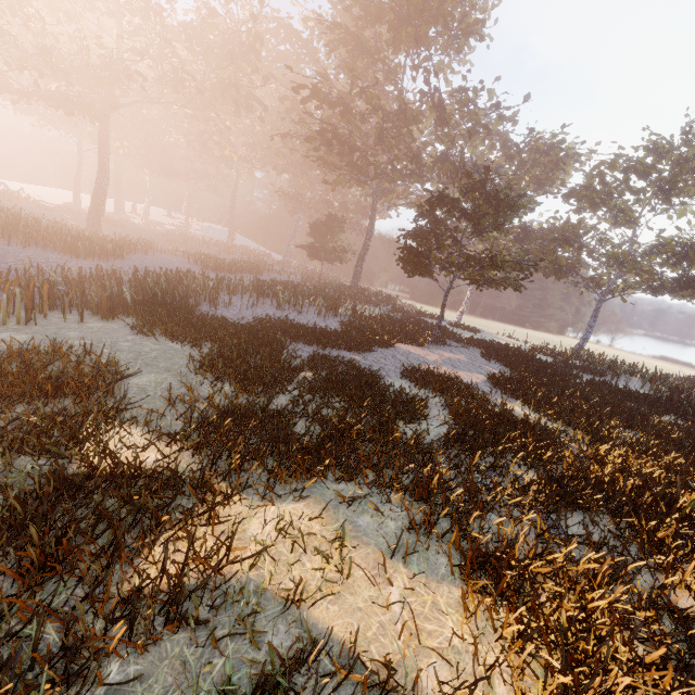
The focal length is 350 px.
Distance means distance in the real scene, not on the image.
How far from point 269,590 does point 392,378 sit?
27.4ft

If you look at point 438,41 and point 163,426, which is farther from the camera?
point 438,41

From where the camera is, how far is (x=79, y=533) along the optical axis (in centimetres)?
368

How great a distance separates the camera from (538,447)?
25.3 ft

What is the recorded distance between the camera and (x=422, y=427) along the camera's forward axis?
8.34m

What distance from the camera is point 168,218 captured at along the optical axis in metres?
74.6

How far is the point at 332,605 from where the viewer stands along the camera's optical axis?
3641mm

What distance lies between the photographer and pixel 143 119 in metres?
46.7

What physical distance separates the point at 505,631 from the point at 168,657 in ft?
10.2

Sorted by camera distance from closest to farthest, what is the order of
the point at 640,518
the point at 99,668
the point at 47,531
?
the point at 99,668
the point at 47,531
the point at 640,518

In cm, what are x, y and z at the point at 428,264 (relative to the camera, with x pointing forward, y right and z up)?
(1720, 401, 411)

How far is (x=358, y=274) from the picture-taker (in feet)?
112

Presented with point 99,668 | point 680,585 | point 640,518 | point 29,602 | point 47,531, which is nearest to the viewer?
point 99,668

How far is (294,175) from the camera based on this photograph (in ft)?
163

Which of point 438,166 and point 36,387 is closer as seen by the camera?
point 36,387

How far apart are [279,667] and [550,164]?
153ft

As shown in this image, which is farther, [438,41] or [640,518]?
[438,41]

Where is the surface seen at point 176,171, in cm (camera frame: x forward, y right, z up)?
(5397, -2656, 2741)

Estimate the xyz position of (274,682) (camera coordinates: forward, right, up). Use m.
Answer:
(2.90, -0.61, -2.80)

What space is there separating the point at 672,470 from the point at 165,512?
33.0 ft

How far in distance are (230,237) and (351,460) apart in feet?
199

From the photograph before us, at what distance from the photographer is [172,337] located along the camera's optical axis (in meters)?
11.0

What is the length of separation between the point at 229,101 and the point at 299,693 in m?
44.6
